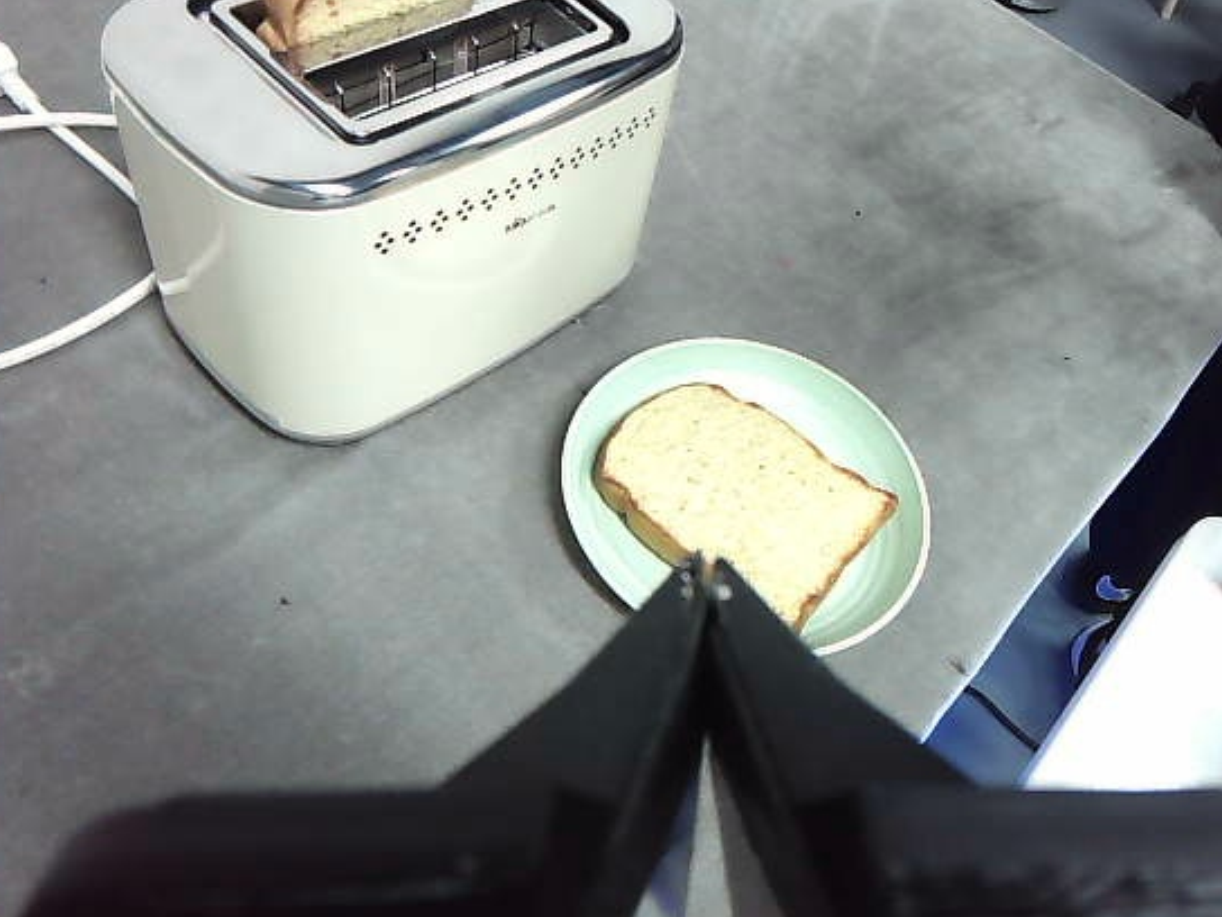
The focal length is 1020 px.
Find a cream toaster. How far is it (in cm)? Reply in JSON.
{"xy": [398, 183], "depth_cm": 40.6}
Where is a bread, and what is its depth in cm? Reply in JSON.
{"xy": [737, 493], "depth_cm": 52.9}
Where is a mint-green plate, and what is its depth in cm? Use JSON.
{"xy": [856, 410], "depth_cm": 60.3}
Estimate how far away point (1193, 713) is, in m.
0.528
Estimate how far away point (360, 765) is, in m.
0.433
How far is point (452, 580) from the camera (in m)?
0.493
